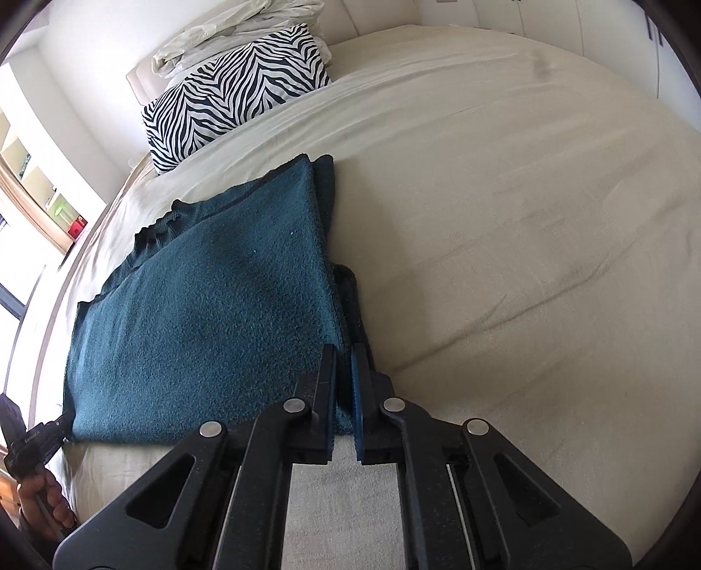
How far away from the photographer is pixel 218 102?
22.83 inches

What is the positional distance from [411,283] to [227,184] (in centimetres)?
29.8

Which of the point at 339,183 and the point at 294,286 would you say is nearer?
the point at 294,286

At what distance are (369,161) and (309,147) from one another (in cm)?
10.8

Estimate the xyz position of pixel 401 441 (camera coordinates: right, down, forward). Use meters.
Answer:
(0.017, 0.044, 0.065)

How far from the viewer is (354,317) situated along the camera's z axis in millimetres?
153

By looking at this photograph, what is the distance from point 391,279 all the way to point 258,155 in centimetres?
30.4

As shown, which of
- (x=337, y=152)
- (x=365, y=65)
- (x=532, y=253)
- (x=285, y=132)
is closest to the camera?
(x=532, y=253)

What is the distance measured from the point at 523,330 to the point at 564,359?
30mm

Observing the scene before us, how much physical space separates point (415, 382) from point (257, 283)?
118 millimetres

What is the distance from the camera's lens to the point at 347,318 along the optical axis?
0.152m

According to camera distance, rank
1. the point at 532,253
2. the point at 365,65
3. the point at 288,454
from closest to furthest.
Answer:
the point at 288,454, the point at 532,253, the point at 365,65

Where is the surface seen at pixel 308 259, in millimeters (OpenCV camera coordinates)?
(-22, -15, 175)

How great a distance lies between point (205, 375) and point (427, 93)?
1.360 feet

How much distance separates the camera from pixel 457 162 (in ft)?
0.649

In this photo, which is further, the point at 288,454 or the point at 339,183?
the point at 339,183

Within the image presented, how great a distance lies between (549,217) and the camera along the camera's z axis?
0.141 m

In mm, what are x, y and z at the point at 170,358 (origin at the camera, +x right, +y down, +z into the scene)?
(-131, 57, 172)

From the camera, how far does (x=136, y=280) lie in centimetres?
25.4

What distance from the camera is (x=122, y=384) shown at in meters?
0.180

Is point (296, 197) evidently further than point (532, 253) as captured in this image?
Yes

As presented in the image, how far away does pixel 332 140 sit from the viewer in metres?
0.292

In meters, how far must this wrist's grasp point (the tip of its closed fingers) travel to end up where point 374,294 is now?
0.046

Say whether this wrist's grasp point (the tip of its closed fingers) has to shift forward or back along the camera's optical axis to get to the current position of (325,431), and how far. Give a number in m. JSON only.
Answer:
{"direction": "back", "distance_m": 0.060}

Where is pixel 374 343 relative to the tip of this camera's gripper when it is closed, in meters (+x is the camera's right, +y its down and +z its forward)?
(0.017, -0.004, 0.015)

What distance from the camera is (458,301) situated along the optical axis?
139mm

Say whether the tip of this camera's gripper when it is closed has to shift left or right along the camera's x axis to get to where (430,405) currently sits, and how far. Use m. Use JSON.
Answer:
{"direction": "right", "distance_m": 0.042}
